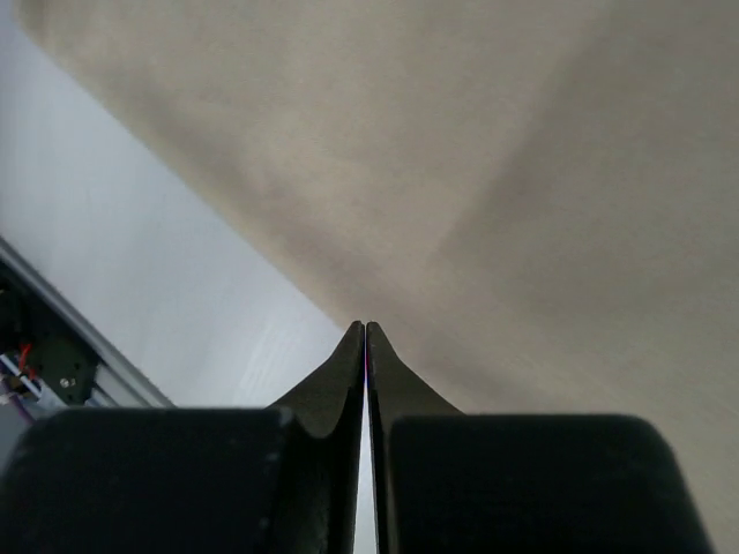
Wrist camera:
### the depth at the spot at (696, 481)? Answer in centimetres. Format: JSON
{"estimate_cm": 18.4}

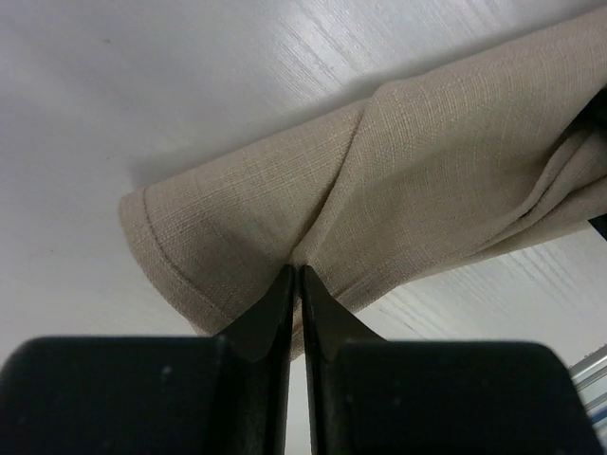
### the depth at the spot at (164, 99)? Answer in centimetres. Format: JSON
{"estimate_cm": 12.0}

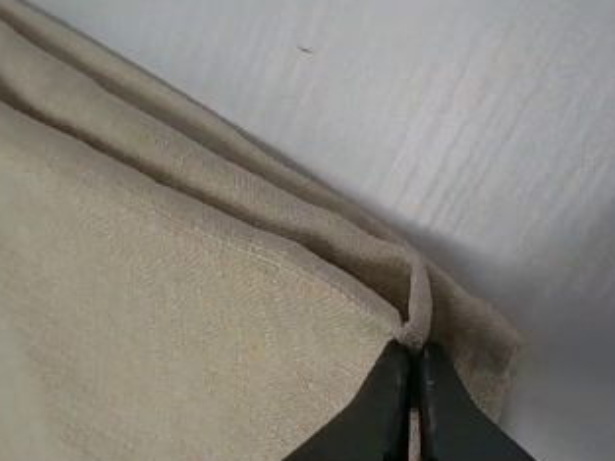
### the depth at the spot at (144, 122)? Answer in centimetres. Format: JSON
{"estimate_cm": 18.5}

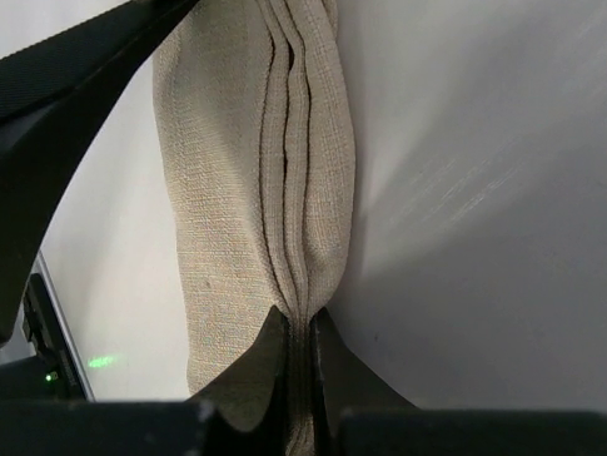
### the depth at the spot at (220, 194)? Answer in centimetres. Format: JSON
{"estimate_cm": 16.5}

